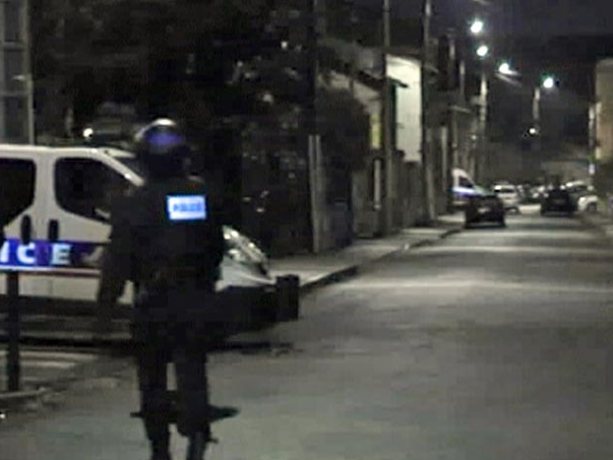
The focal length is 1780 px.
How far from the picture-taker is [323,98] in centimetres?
4737

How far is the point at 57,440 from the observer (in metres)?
12.3

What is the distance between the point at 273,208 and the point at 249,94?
5.78m

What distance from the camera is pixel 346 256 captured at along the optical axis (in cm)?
4052

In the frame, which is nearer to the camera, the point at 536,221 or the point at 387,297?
the point at 387,297

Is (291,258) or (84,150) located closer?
(84,150)

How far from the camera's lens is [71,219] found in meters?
18.9

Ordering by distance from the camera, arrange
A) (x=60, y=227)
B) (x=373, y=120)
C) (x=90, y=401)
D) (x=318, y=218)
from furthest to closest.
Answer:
(x=373, y=120)
(x=318, y=218)
(x=60, y=227)
(x=90, y=401)

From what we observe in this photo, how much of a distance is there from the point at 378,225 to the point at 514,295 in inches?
1094

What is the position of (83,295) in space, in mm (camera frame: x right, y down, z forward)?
(-2342, 691, 18678)

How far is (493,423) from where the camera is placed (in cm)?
1323

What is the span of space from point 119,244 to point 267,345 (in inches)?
403

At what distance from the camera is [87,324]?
18.9 metres

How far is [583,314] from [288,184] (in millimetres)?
16770

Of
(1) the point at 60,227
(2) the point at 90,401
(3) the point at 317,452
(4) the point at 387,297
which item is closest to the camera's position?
(3) the point at 317,452

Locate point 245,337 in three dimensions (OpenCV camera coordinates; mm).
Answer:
(-718, 1262, 20935)

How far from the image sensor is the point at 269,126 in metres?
36.2

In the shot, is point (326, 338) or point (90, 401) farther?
point (326, 338)

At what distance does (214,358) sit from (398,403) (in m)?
4.33

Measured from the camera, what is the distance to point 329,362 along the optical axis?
17.8 m

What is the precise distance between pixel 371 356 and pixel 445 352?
35.0 inches

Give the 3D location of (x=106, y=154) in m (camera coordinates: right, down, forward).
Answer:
(-2.16, -0.82, 19.24)

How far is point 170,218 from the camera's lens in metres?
9.58
